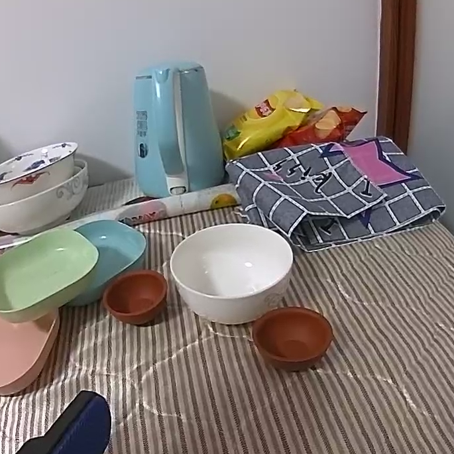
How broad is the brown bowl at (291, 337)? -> Maybe 0.07 meters.
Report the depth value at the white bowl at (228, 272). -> Close to 0.44 meters.
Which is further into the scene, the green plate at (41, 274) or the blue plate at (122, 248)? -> The blue plate is more distant.
